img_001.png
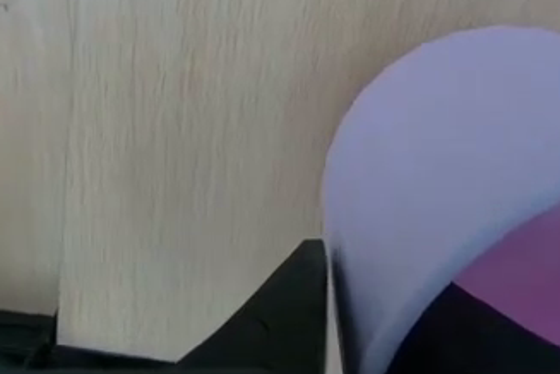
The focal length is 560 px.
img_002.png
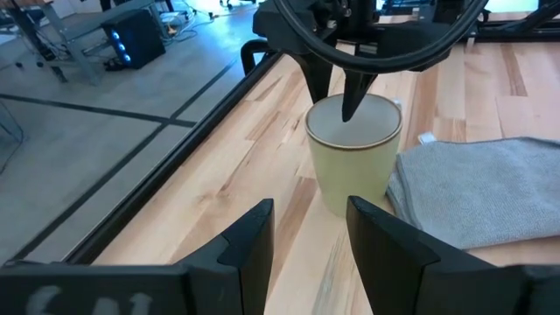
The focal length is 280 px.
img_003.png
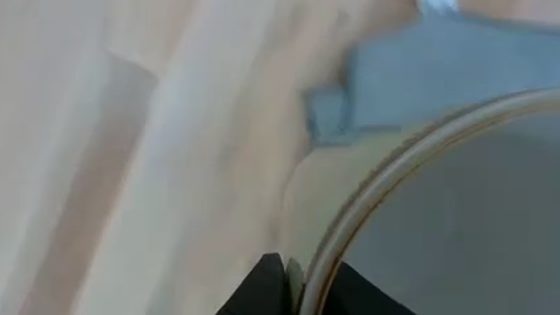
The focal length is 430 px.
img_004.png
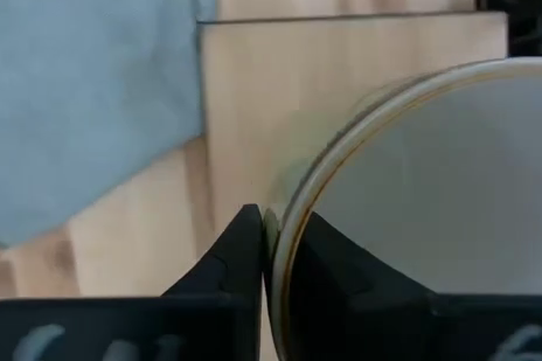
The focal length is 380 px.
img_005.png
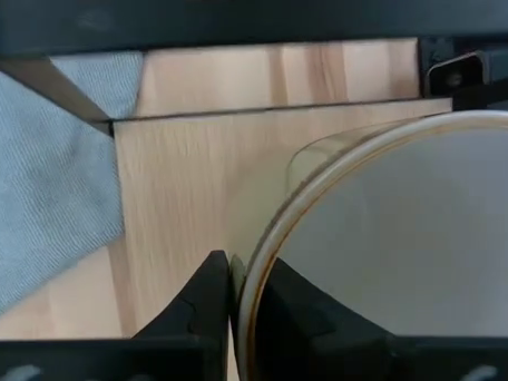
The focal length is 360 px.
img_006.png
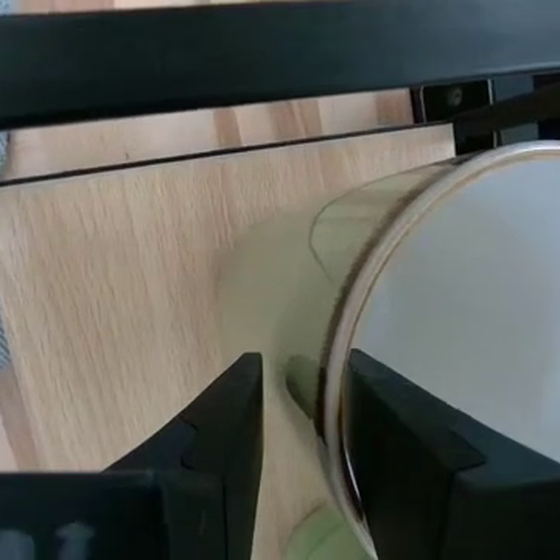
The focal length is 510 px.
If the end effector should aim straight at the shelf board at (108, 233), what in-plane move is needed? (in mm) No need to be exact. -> The offset is 64 mm to the left and 9 mm up.
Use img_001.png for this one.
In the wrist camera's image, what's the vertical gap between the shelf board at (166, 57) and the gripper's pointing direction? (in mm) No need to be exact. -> Approximately 31 mm up.
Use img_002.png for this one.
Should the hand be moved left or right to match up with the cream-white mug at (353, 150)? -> For the cream-white mug at (353, 150), it's right.
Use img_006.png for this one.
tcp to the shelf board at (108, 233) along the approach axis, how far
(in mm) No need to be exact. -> I'd say 85 mm.
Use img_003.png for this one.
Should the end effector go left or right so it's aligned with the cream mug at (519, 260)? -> I'm going with right.
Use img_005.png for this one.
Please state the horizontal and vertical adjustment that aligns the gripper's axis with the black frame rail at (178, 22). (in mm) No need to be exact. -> 15 mm to the left and 64 mm up in the tool frame.
